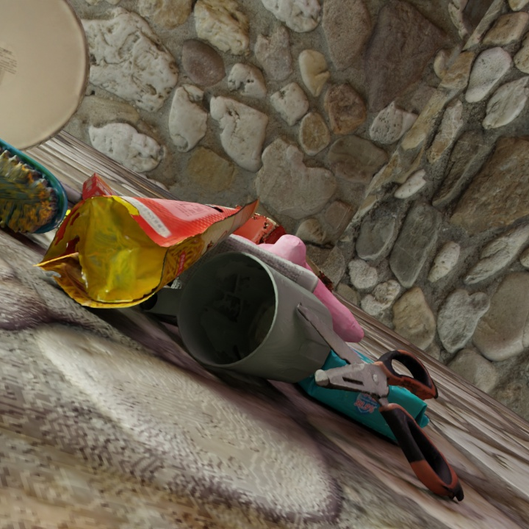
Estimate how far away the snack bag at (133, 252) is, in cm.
51.8
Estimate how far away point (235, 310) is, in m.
0.48
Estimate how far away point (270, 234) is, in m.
0.84
